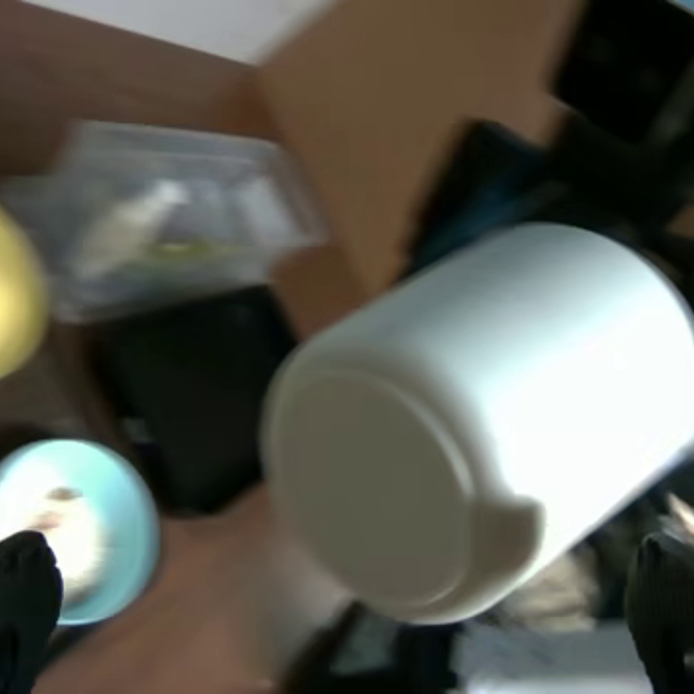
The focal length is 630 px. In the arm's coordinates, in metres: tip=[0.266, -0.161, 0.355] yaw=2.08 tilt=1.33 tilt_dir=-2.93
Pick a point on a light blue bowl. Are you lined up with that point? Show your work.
Light blue bowl: at (87, 463)
Going straight down, the gripper lands: left of the image
Offset right in the image ≈ 0.121 m
Offset up in the image ≈ 0.206 m
Image right, in the arm's axes = (cos(yaw), sin(yaw)) = (cos(2.08), sin(2.08)) = (-0.487, 0.873)
Image up, in the arm's axes = (-sin(yaw), cos(yaw)) = (-0.873, -0.487)
Move = offset right * image right + offset up * image up = 0.121 * (-0.487, 0.873) + 0.206 * (-0.873, -0.487) = (-0.239, 0.005) m
New position = tip + move = (0.266, -0.161) + (-0.239, 0.005) = (0.027, -0.156) m
Distance to move = sqrt((-0.239)^2 + 0.005^2) = 0.239 m
Lined up (within 0.02 m)? 0.239 >= 0.02, so no
